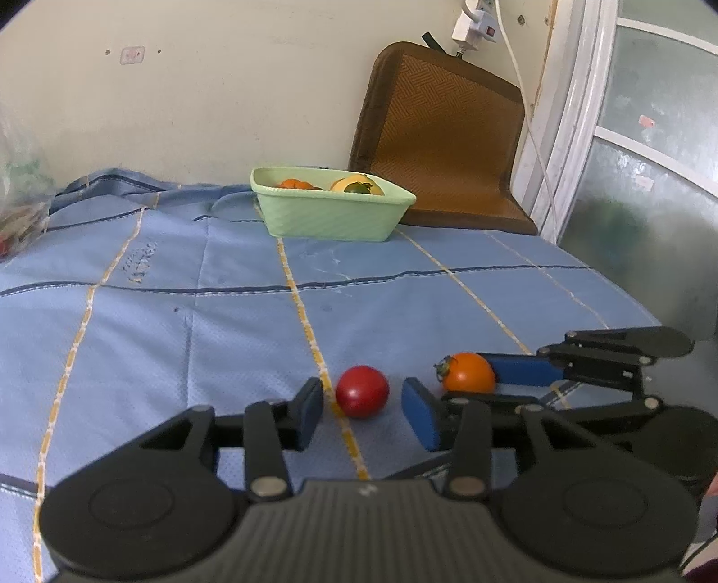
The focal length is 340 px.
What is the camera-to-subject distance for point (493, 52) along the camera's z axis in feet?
1.543

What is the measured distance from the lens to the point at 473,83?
0.471 metres

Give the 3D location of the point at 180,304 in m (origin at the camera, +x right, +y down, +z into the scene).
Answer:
(-0.120, 0.007, 0.203)

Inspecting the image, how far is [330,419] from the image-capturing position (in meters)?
0.152

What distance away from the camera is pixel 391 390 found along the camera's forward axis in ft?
0.571

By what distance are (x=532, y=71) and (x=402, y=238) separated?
53.7 cm

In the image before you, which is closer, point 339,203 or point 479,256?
point 339,203

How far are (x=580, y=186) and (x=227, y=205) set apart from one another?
63.4 cm

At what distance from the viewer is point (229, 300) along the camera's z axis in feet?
0.714

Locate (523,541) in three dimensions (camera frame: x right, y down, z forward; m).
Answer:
(0.026, 0.039, 0.037)

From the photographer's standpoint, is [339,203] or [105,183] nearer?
[339,203]

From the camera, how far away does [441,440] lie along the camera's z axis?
0.100m

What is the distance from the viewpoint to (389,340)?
21.2 cm

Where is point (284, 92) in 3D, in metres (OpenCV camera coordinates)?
(-0.104, -0.278, 0.402)

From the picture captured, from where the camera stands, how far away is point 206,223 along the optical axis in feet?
1.058

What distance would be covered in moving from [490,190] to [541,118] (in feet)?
0.715

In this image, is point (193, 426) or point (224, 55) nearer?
point (193, 426)

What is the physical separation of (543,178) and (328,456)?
0.719 meters

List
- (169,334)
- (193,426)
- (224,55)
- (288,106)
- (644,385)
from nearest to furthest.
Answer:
(193,426), (644,385), (169,334), (224,55), (288,106)

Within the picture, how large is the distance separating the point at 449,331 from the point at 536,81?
65.8 cm

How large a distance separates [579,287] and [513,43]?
19.80 inches

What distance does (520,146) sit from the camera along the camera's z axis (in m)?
0.619

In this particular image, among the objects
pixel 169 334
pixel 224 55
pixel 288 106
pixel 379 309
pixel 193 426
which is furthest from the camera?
pixel 288 106
